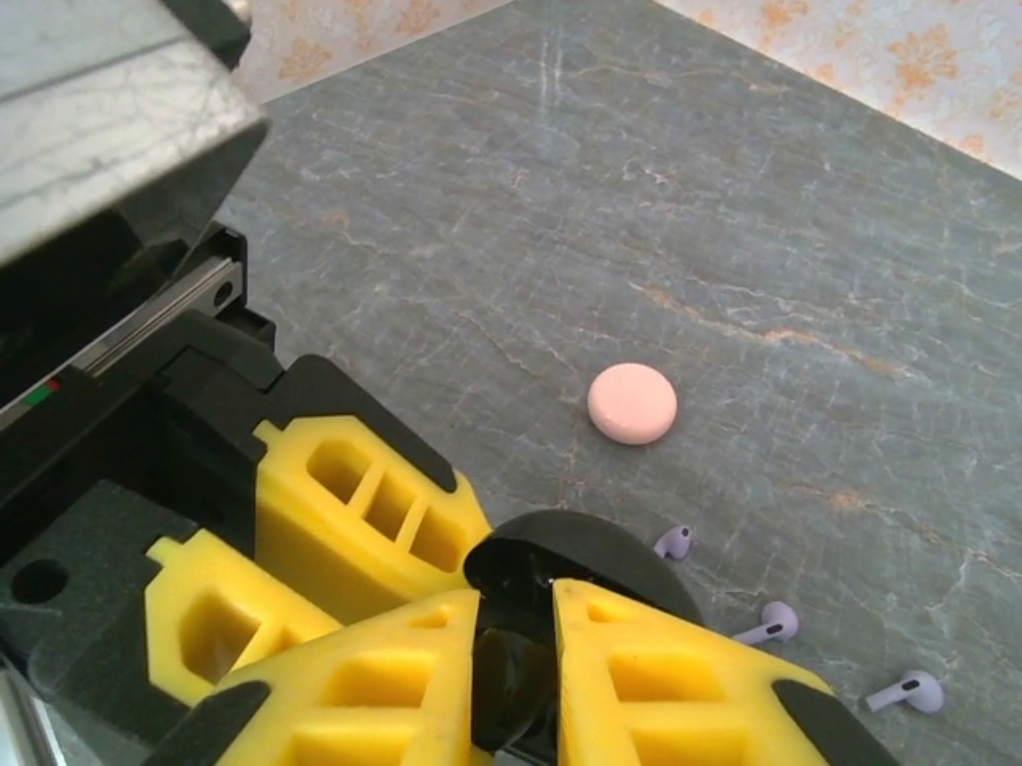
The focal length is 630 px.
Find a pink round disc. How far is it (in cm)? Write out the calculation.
Pixel: (633, 402)
Opposite edges: (596, 379), (668, 427)
Size in pixels = √((668 − 596)² + (427 − 379)²) = 87 px
Real size ≈ 4.7 cm
Depth = focal length × real size / size in pixels = 630 × 4.7 / 87 = 34.0 cm
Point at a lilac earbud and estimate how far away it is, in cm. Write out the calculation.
Pixel: (920, 690)
Opposite edges: (882, 690), (943, 692)
Size in pixels = √((943 − 882)² + (692 − 690)²) = 61 px
Real size ≈ 2.6 cm
Depth = focal length × real size / size in pixels = 630 × 2.6 / 61 = 26.9 cm
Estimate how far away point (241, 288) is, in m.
0.135
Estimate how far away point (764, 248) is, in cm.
44.1
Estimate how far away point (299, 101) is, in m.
0.546
